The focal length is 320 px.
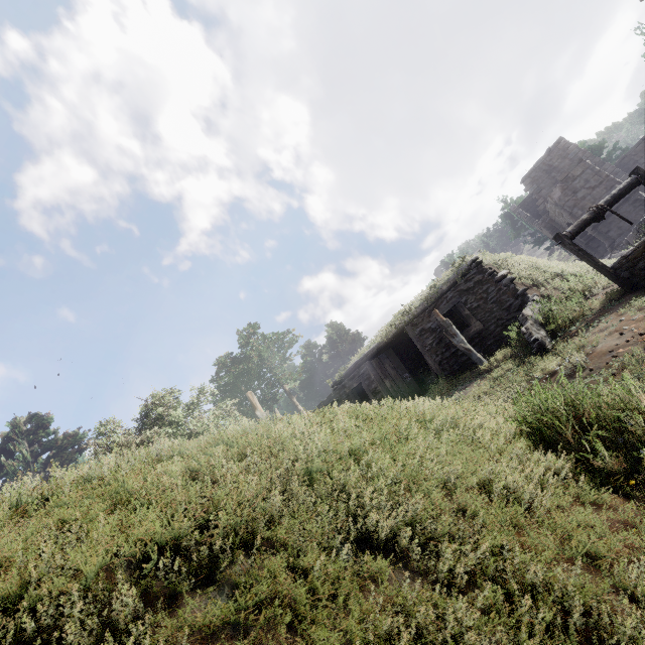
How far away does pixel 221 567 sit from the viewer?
175 cm

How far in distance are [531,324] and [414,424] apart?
5.75m

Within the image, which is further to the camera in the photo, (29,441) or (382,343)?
(29,441)

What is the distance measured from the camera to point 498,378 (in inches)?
293

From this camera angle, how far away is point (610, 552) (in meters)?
2.07

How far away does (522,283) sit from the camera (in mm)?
10055

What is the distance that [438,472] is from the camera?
2762 mm

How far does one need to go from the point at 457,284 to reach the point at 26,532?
1136cm

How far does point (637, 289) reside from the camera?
664cm

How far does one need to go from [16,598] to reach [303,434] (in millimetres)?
2031

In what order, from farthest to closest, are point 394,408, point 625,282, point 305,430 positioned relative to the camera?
point 625,282 > point 394,408 > point 305,430

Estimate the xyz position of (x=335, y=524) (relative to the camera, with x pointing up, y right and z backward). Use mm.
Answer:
(-1302, 81, -2078)

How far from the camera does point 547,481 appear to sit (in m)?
2.91

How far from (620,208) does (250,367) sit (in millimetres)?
30381

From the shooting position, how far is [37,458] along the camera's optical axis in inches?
1128

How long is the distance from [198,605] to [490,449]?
281 cm

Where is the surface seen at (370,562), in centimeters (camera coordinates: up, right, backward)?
(-140, 28, -188)

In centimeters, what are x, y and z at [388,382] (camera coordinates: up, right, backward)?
(-252, 278, -1358)

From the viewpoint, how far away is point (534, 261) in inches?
457

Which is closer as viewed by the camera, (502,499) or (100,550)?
(100,550)

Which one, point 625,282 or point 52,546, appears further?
point 625,282

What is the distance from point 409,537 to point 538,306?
8581mm

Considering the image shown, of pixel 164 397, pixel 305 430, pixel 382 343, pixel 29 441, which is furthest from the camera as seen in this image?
pixel 29 441
